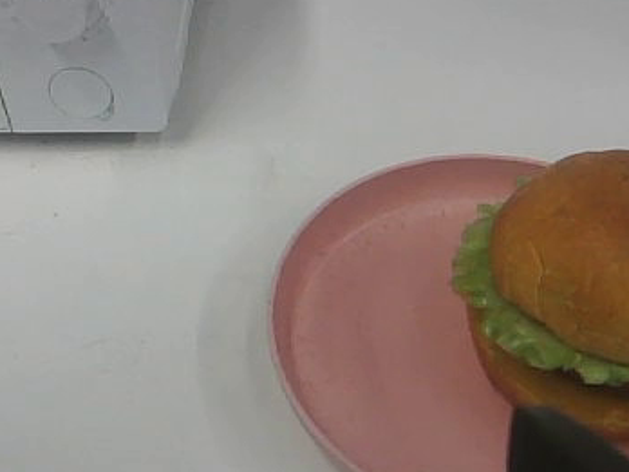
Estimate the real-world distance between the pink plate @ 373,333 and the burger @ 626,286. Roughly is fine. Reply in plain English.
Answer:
Looks like 13 cm.
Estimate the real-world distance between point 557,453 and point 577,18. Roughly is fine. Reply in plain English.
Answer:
Looks like 56 cm.
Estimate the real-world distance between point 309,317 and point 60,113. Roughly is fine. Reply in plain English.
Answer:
Looks like 19 cm.
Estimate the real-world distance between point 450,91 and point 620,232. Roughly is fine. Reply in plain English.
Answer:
Looks like 24 cm.
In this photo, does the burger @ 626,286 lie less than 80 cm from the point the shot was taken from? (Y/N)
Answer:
Y
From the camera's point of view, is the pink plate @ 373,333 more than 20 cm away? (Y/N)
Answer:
Y
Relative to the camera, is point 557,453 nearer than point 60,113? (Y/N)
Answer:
Y
